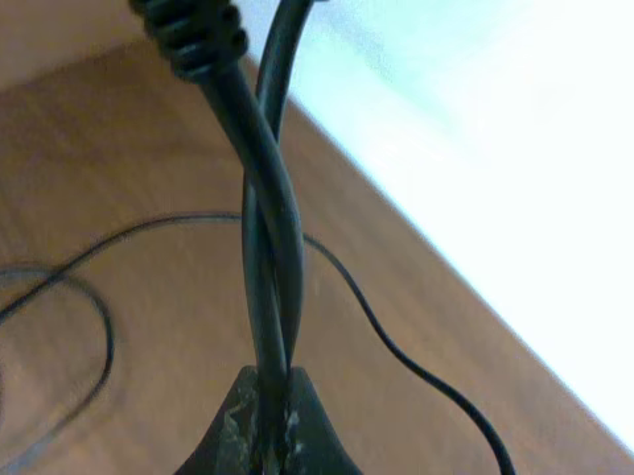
Say how far the surface at (x=614, y=408) is from the surface at (x=359, y=178).
(A) 0.204m
(B) 0.399m
B
Say how far the surface at (x=440, y=376) is from the surface at (x=600, y=356).
(A) 0.116m
(B) 0.179m
B
Say how far the surface at (x=82, y=318) is from the surface at (x=202, y=214).
(A) 0.159m
(B) 0.081m
A
